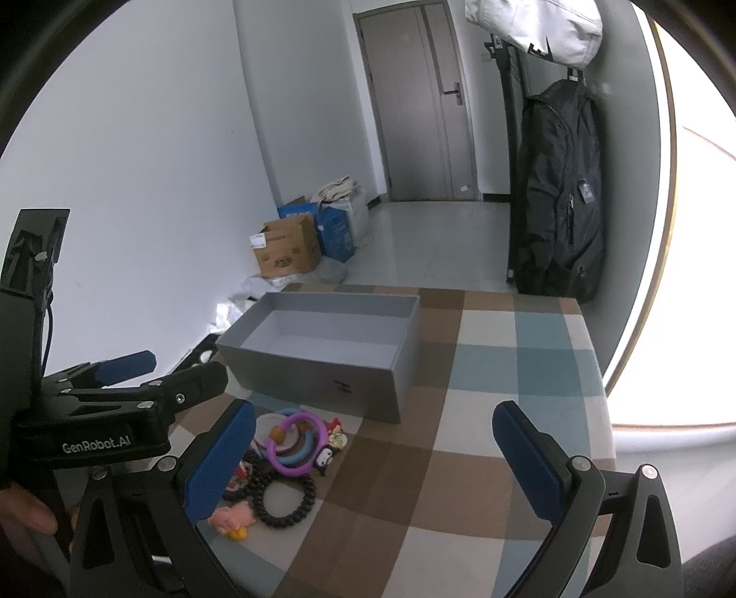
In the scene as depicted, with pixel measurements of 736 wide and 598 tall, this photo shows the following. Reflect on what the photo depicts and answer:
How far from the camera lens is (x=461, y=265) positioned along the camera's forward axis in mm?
1332

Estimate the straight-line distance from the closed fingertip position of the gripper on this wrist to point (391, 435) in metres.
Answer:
0.10

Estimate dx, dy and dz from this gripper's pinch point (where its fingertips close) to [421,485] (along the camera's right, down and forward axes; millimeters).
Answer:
(31, 80, 45)

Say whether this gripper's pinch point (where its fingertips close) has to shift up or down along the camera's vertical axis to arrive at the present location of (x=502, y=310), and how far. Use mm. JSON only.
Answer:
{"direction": "up", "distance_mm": 48}

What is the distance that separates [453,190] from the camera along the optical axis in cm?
228.1

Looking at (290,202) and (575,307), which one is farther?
(290,202)

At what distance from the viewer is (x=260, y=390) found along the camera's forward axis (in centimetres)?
26.9

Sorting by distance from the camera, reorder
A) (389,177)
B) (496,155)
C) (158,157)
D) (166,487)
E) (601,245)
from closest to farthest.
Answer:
(166,487)
(601,245)
(158,157)
(496,155)
(389,177)

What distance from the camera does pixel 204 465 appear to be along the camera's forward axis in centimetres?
6.2

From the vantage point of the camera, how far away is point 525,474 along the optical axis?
7.2 cm

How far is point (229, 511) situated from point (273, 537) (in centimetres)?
3.7

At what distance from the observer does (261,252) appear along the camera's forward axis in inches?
46.21

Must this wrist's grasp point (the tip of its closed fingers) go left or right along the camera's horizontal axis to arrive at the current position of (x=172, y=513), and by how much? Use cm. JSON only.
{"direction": "left", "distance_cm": 4.8}

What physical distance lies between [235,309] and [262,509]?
41.13 inches

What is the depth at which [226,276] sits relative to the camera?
3.680 feet

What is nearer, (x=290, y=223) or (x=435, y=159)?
(x=290, y=223)

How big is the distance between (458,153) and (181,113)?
6.879ft

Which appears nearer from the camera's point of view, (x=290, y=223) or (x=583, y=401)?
(x=583, y=401)

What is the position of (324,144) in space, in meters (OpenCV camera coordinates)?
(-0.345, -1.202, 1.651)

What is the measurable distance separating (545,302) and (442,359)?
0.17m

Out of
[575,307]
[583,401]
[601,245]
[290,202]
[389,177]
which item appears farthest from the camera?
[389,177]

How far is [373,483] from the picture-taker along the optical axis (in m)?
0.18

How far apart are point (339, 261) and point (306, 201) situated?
1.781 ft

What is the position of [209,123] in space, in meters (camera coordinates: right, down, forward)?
(-0.708, -0.842, 0.841)

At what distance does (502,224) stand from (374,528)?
6.426ft

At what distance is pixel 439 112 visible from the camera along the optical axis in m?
1.88

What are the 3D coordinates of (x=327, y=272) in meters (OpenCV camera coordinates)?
(-0.219, -0.217, 1.268)
